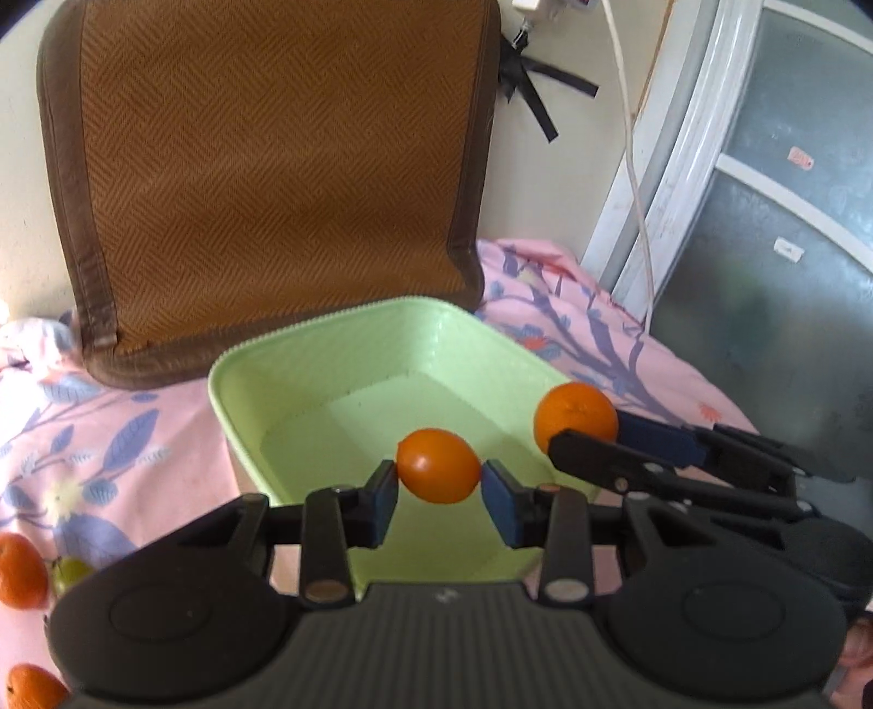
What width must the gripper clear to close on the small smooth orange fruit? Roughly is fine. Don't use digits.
Twenty-nine millimetres

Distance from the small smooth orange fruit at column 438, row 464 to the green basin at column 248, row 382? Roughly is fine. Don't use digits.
One hundred nineteen millimetres

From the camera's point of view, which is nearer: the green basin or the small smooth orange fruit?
The small smooth orange fruit

